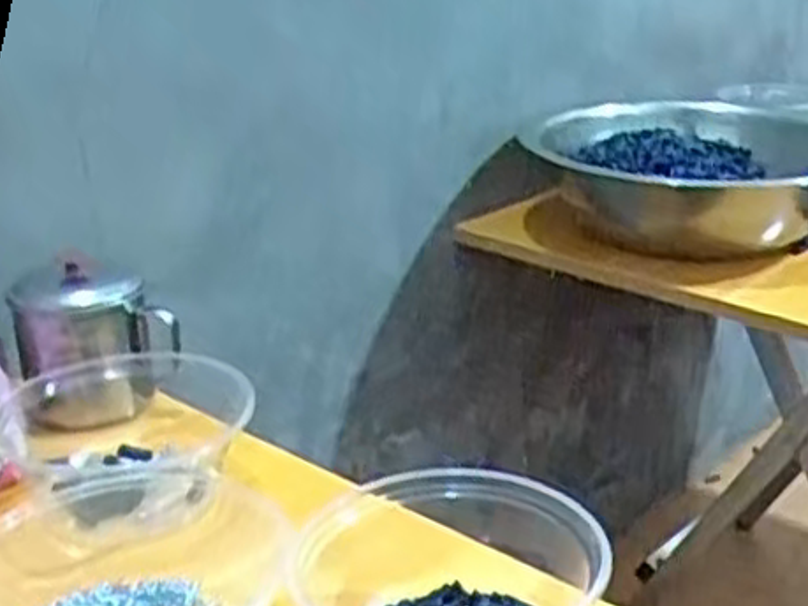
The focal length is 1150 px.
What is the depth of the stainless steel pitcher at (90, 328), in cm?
71.6
